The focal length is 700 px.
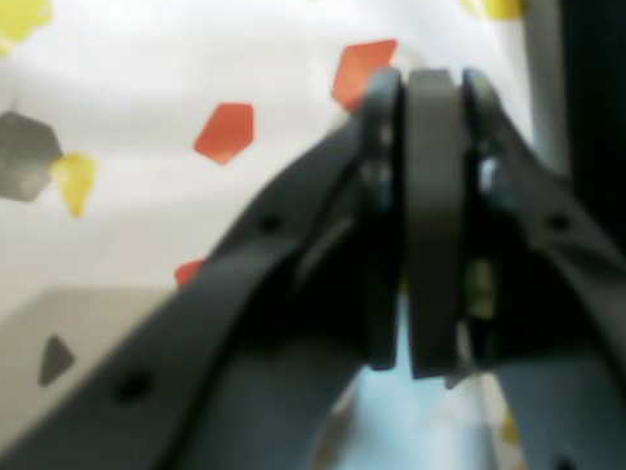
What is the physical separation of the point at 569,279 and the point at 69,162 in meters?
0.09

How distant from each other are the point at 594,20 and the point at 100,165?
0.303ft

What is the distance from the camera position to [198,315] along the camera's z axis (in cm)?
7.7

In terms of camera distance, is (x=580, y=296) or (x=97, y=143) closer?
(x=580, y=296)

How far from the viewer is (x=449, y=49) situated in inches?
4.98

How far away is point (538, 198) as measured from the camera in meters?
0.09

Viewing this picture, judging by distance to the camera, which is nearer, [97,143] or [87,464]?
[87,464]

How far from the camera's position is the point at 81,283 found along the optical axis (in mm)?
128

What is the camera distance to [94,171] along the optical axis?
5.08 inches

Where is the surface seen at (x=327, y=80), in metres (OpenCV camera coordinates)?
(0.003, -0.028, 0.127)

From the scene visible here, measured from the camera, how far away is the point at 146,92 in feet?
0.42

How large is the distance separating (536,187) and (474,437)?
5.1 centimetres

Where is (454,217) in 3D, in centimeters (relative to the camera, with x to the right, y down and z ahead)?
(1.9, -0.2, 9.4)

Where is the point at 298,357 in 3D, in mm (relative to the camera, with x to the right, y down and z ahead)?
(-1, 14, 89)

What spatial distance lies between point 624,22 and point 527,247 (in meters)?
0.06

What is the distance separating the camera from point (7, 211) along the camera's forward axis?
0.13 m

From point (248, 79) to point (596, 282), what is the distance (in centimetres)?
7.6

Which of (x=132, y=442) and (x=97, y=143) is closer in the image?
(x=132, y=442)

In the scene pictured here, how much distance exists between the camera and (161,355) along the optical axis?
0.237 feet

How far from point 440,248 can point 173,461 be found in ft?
0.15

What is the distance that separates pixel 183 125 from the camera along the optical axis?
0.418ft
